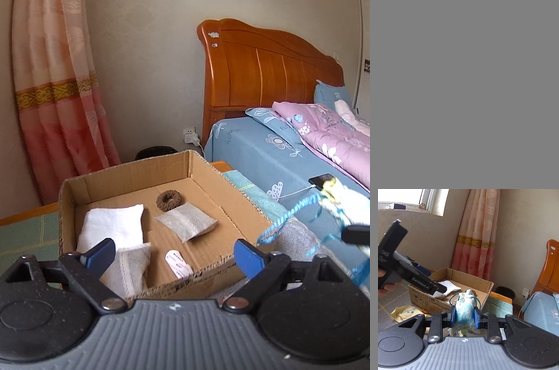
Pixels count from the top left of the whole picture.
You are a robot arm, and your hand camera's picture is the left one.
- Which of the white pillow pouch at (113,225) and the bed at (277,148) is at the greater distance from the camera? Use a full sentence.
- Of the white pillow pouch at (113,225) and the bed at (277,148), the one with the larger depth is the bed.
- which of the pink curtain at (58,99) and the small pink-and-white packet at (179,263) does the camera see from farther away
Use a full sentence.
- Of the pink curtain at (58,99) and the small pink-and-white packet at (179,263), the more distant from the viewpoint is the pink curtain.
- For point (256,43) and point (121,203), which is farther from the camera? Tell me briefly.
- For point (256,43) versus point (121,203), the deeper object is point (256,43).
- I need to know which of point (12,134) and the open cardboard box at (132,176) is farther from the camera. Use a full sentence.
- Comparing point (12,134) with the open cardboard box at (132,176), the object at greater depth is point (12,134).
- which of point (36,236) and point (250,133) does the camera see from farther away
Tell me briefly.
- For point (36,236) versus point (250,133), the deeper object is point (250,133).
- How far away does point (283,250) sit from the point where this was shot? Tell me briefly.
- Point (283,250) is at a depth of 30.5 cm.
- What's the as-the-crow-flies distance from the white pillow pouch at (113,225) to the bed at (277,148)? Use a full sentence.
- distance from the white pillow pouch at (113,225) to the bed at (277,148) is roughly 84.7 cm
- What is the Euclidean distance between the open cardboard box at (132,176) and the small pink-and-white packet at (179,263)? Use a full sentence.
- Between the open cardboard box at (132,176) and the small pink-and-white packet at (179,263), the distance is 19.9 cm.
